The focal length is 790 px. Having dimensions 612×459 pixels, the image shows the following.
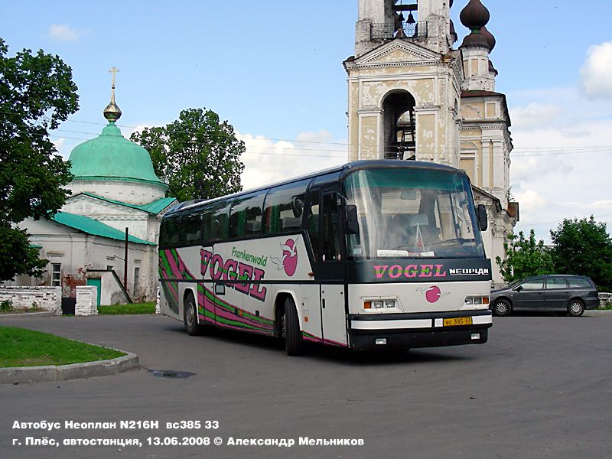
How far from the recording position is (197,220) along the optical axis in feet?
64.6

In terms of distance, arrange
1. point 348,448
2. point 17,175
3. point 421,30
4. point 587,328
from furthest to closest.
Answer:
point 421,30 > point 17,175 > point 587,328 > point 348,448

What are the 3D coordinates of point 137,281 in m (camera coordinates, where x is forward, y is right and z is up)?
(52.66, -11.31, -3.51)

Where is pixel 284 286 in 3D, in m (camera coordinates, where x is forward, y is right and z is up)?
(14.96, -0.42, -1.09)

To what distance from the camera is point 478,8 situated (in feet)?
222

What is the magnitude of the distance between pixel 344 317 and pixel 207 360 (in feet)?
9.76

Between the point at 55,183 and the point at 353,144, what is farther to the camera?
the point at 353,144

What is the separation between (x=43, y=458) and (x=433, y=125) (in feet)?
141

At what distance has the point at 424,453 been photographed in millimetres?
6594

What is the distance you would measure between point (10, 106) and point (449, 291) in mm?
28384

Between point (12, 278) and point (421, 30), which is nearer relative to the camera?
point (12, 278)

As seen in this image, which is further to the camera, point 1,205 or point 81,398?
point 1,205

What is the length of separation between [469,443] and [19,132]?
32870mm

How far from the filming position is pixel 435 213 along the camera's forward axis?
13.1 metres

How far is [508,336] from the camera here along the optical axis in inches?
733

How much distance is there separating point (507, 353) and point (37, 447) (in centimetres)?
1000

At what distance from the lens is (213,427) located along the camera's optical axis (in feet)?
25.1

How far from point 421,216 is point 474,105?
55.3 metres

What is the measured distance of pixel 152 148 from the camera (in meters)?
68.2

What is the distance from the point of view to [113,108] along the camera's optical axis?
194 ft

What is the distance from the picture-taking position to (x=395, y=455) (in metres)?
6.52

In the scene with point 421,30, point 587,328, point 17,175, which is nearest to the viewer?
point 587,328

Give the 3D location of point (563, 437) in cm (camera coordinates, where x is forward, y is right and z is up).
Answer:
(719, 236, -190)
